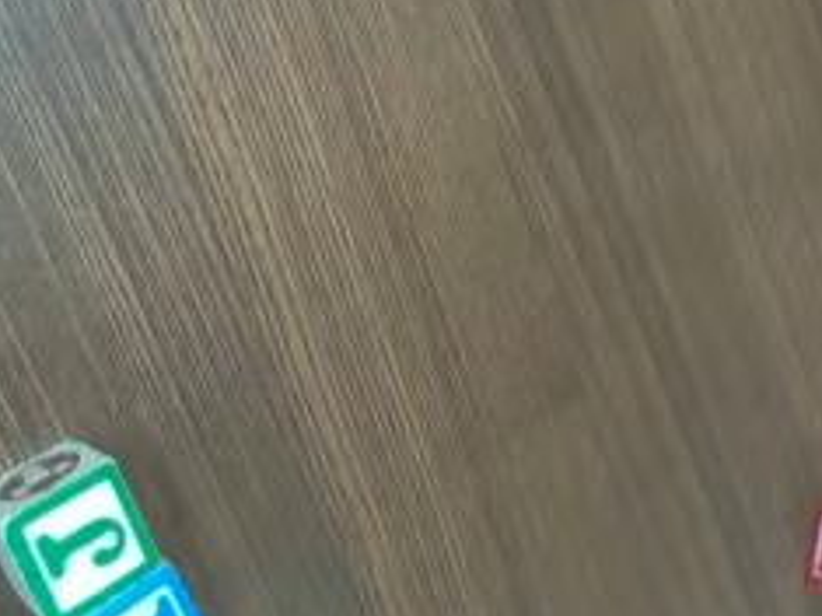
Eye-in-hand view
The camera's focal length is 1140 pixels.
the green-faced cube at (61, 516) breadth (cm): 3.2
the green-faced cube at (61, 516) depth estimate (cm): 25.8
